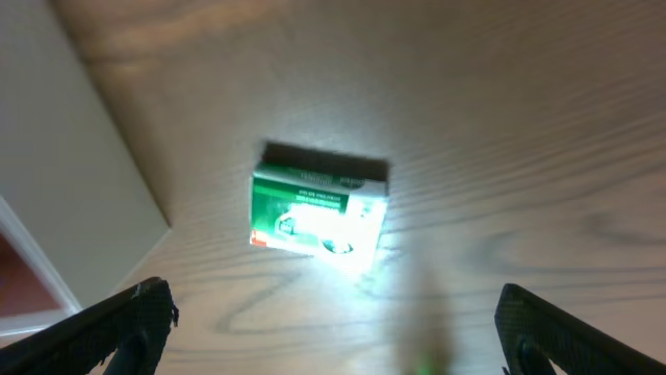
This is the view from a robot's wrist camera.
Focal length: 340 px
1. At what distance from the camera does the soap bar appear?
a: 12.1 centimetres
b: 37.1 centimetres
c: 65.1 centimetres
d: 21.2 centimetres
d
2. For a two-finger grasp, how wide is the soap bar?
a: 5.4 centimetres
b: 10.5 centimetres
a
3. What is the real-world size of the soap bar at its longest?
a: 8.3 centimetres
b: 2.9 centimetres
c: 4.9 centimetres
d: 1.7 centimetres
a
